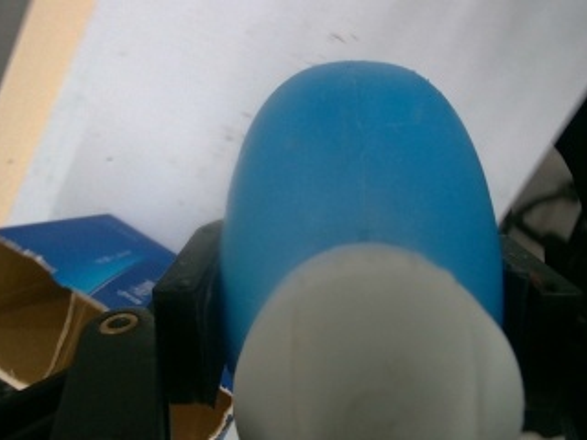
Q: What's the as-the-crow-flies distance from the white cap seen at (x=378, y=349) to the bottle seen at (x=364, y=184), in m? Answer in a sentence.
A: The straight-line distance between the white cap seen at (x=378, y=349) and the bottle seen at (x=364, y=184) is 0.028 m.
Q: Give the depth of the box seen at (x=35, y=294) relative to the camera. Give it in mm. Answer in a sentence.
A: From the viewpoint of this photo, the box seen at (x=35, y=294) is 430 mm away.
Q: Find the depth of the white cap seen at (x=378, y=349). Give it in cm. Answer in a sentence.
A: Along the camera's viewing axis, the white cap seen at (x=378, y=349) is 5.5 cm out.
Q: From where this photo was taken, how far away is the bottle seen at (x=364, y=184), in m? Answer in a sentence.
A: From the lens, the bottle seen at (x=364, y=184) is about 0.069 m away.
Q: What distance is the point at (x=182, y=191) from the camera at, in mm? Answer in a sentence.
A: In this image, the depth of the point at (x=182, y=191) is roughly 464 mm.
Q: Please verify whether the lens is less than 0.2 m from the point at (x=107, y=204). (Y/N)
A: N
